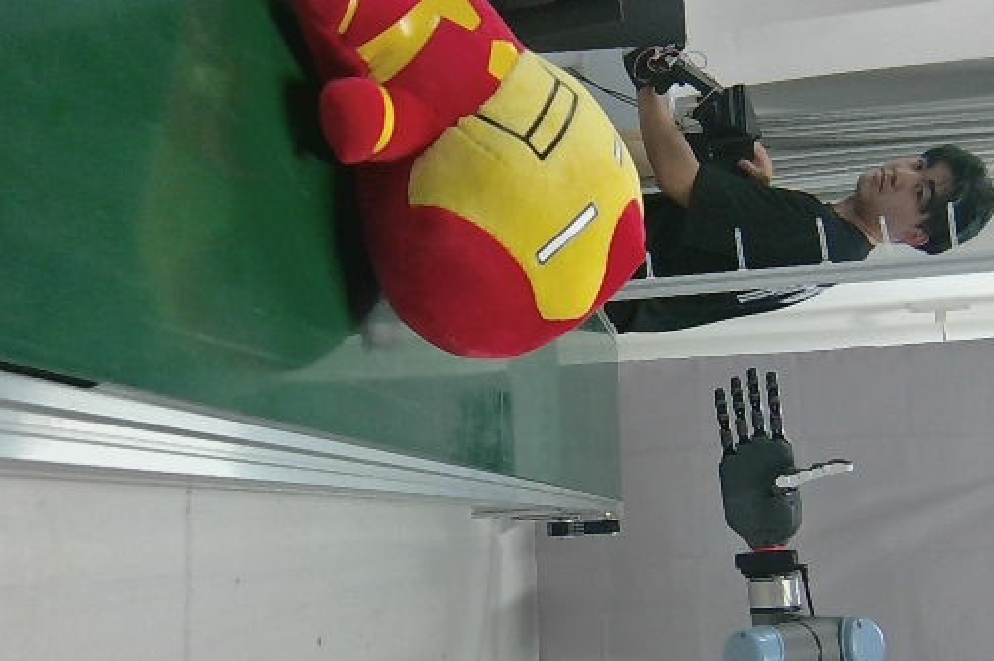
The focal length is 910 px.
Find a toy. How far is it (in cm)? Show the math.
Location: (496, 175)
Endpoints: (356, 169), (579, 86)
Apparent size = √((579 − 356)² + (169 − 86)²) = 238 px
Actual size ≈ 10.1 cm
Distance from the camera = focal length × actual size ÷ apparent size = 910 × 10.1 ÷ 238 = 38.6 cm
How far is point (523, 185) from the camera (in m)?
0.367
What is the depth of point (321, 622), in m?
0.804
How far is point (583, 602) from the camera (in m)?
1.699
